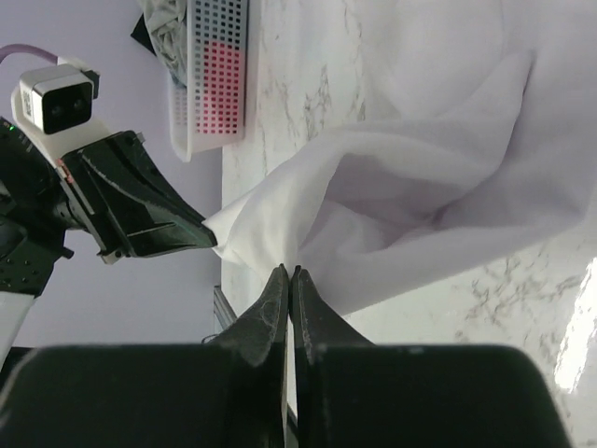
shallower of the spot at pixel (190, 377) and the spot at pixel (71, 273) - The spot at pixel (190, 377).
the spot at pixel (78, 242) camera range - 79.6cm.
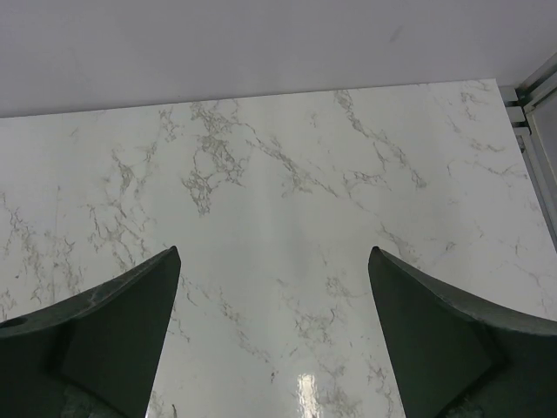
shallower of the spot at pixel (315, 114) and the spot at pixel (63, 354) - The spot at pixel (63, 354).
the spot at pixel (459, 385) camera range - 7.6cm.
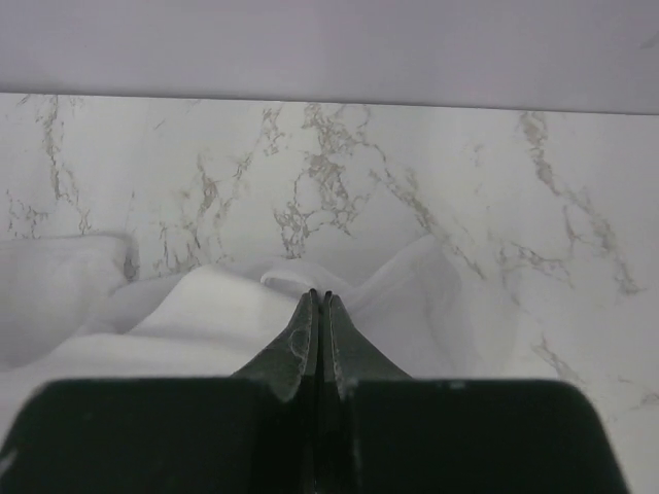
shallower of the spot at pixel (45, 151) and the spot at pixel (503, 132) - The spot at pixel (503, 132).
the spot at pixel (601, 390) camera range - 26.6cm.
